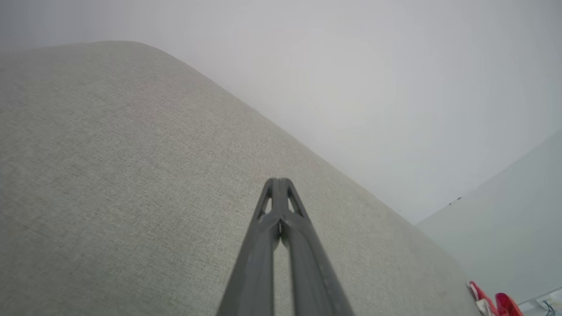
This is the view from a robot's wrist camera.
Q: Does the camera see the spot at (171, 303) at a greater distance than the spot at (309, 112)? Write 1 for yes and 0 for no.
A: 0
Q: Say the depth of the spot at (413, 52). Answer in a sentence.
A: From where the picture was taken, the spot at (413, 52) is about 52.3 cm away.
Q: How far is the spot at (189, 289) from me, looking through this camera? Answer in a sentence.
A: The spot at (189, 289) sits 16.3 cm from the camera.
Q: How much distance separates the camera from the spot at (56, 305)? Answer in a sentence.
A: The distance from the camera to the spot at (56, 305) is 12.3 cm.
Q: Which one's further back, the spot at (445, 170) or the spot at (171, 150)? Answer in a sentence.
A: Between the spot at (445, 170) and the spot at (171, 150), the one lying at greater depth is the spot at (445, 170).
Q: What is the true 3D distance from the spot at (56, 305) to the spot at (445, 170)? Answer in a sentence.
A: The 3D distance between the spot at (56, 305) and the spot at (445, 170) comes to 90.8 cm.
Q: The spot at (171, 150) and the spot at (309, 112): distance? Answer in a sentence.
A: The distance from the spot at (171, 150) to the spot at (309, 112) is 45.8 cm.
